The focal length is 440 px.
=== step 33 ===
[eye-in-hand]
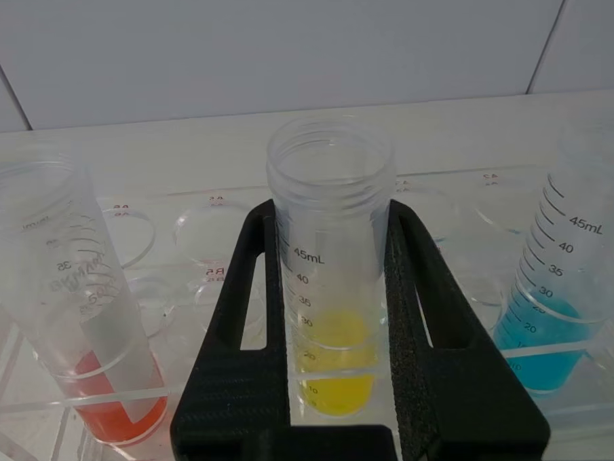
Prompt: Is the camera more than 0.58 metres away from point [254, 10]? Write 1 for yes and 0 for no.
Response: 0

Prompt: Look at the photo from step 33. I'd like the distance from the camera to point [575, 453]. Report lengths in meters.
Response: 0.182

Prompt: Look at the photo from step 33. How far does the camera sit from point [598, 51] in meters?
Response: 0.339

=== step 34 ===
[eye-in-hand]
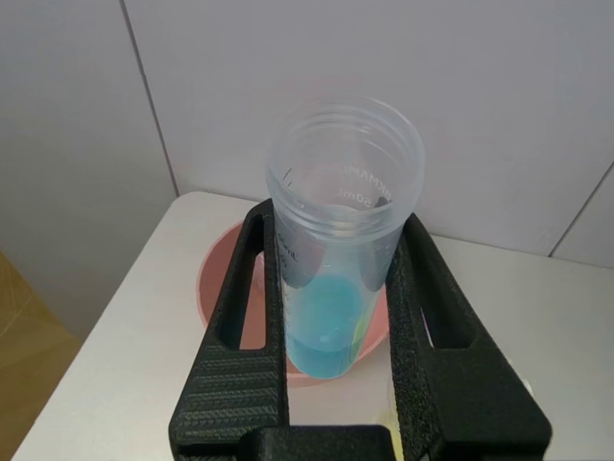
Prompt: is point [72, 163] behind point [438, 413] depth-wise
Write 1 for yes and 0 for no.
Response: 1

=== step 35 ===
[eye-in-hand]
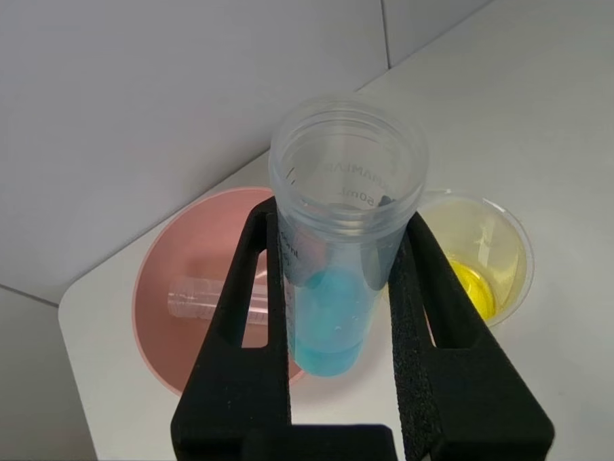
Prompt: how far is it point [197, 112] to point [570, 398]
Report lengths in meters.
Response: 0.334

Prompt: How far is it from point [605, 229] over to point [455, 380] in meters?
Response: 0.322

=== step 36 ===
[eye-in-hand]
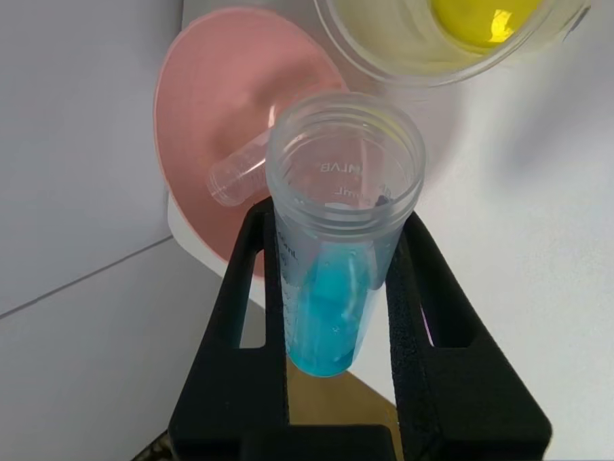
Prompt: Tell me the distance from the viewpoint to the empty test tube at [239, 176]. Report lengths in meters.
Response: 0.289

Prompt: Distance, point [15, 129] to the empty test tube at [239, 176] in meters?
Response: 0.140

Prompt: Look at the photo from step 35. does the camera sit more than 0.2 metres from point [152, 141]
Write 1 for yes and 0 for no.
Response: 1

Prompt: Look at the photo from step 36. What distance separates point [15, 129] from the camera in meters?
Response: 0.262

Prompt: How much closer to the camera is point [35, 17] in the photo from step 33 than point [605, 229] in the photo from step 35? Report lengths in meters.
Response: 0.051

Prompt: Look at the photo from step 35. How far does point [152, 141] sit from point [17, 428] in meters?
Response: 0.498

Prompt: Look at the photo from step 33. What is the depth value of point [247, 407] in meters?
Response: 0.069

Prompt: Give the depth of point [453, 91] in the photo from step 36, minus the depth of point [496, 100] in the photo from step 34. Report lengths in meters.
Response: -0.085

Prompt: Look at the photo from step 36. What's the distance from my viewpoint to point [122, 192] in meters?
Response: 0.362

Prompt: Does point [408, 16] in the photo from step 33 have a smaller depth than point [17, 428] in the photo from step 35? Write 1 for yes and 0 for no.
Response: 1

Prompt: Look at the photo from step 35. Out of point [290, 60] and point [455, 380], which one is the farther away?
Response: point [290, 60]

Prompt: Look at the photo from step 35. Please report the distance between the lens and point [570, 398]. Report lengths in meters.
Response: 0.290

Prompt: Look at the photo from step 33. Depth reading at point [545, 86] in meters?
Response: 0.357

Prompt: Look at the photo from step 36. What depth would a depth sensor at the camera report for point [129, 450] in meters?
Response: 0.630

